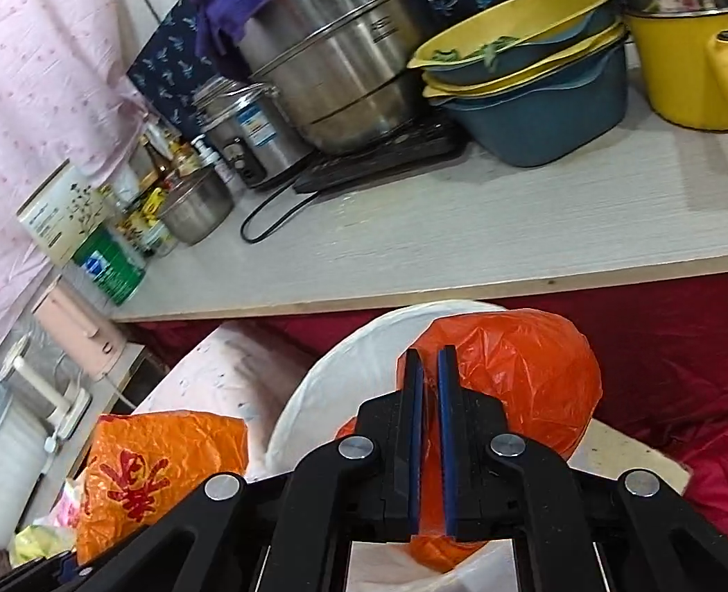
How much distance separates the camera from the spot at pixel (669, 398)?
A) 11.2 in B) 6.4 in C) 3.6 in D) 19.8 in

D)

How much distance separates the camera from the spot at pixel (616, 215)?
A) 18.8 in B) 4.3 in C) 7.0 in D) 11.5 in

D)

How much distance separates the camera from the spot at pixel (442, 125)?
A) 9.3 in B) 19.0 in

B)

